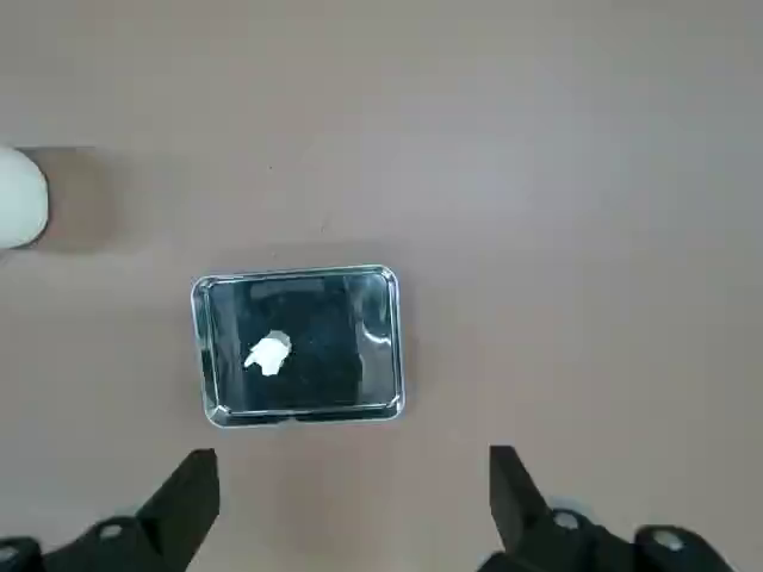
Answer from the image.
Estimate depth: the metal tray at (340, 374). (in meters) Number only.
0.607
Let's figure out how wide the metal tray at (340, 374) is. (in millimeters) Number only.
264
